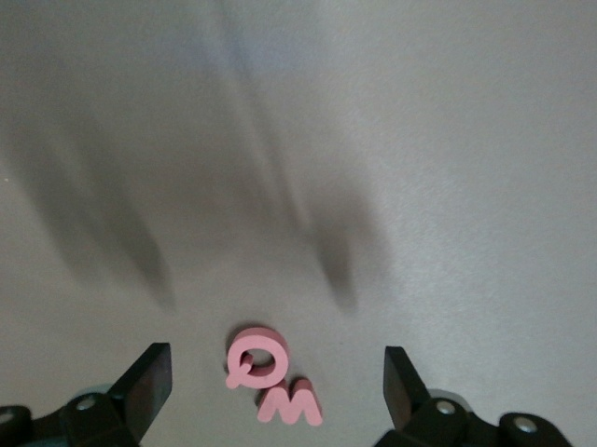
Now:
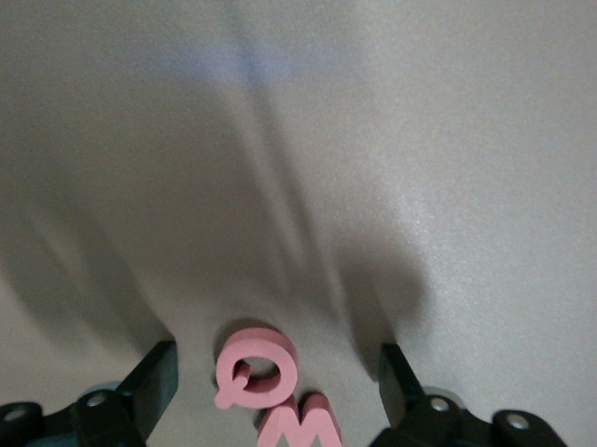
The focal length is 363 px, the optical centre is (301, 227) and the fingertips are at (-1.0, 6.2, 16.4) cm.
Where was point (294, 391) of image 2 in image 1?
[285, 376]
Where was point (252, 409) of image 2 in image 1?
[254, 389]
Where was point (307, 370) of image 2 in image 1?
[295, 360]
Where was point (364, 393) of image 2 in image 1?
[340, 378]
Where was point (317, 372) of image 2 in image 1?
[303, 361]
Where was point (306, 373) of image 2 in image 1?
[295, 363]
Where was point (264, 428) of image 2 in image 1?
[263, 404]
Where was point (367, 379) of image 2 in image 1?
[342, 368]
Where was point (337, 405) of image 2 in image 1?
[318, 388]
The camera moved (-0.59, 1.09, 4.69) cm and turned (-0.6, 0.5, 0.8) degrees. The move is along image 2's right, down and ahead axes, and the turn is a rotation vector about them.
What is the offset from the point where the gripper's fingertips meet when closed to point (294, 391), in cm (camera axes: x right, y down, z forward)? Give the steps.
Match in image 1: (285, 376)
Lens distortion: small
Without the rotation = (285, 376) rotated by (0.6, -0.5, -0.8) degrees = (284, 372)
Shift in y = 372 - 391 = -19 px
Pixels from centre = 372 - 227 = 145 px
Depth = (focal length · move down - pixels from centre · move ahead) / shift = (363 · 1.09 - 145 · 4.69) / (-19) = (395.67 - 680.05) / (-19) = -284.38 / (-19) = 15.0 cm
Right of the camera = (x - centre x) · depth / focal length = (294 - 301) · 15.0 / 363 = -0.3 cm
Down from the camera = (y - centre y) · depth / focal length = (391 - 227) · 15.0 / 363 = 6.8 cm
From the fingertips = (right, down, depth) - fingertips = (-0.3, 6.8, 15.0) - (-1.0, 6.2, 16.4) = (0.7, 0.6, -1.4) cm
Would the fingertips close on that exact spot? yes
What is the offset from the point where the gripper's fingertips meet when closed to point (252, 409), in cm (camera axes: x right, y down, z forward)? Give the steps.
Match in image 1: (254, 389)
Lens distortion: small
Without the rotation = (254, 389) rotated by (0.6, -0.5, -0.8) degrees = (253, 385)
Shift in y = 385 - 409 = -24 px
Pixels from centre = 385 - 227 = 158 px
Depth = (focal length · move down - pixels from centre · move ahead) / shift = (363 · 1.09 - 158 · 4.69) / (-24) = (395.67 - 741.02) / (-24) = -345.35 / (-24) = 14.4 cm
Right of the camera = (x - centre x) · depth / focal length = (252 - 301) · 14.4 / 363 = -1.9 cm
Down from the camera = (y - centre y) · depth / focal length = (409 - 227) · 14.4 / 363 = 7.2 cm
From the fingertips = (right, down, depth) - fingertips = (-1.9, 7.2, 14.4) - (-1.0, 6.2, 16.4) = (-0.9, 1.0, -2.0) cm
Would the fingertips close on that exact spot? yes
